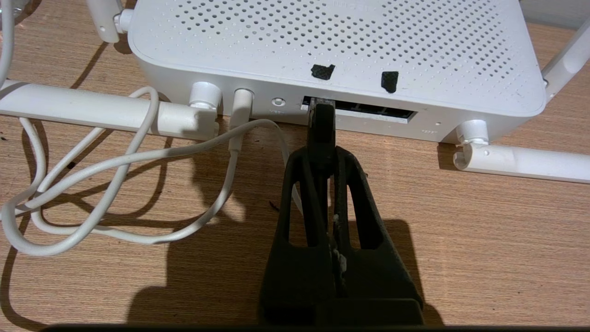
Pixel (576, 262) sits 156mm from the camera.
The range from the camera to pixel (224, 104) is 141mm.
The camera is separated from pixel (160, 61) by 122mm.
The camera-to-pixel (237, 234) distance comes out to 135mm.
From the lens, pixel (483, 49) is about 146mm away.
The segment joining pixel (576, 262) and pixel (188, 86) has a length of 215mm.
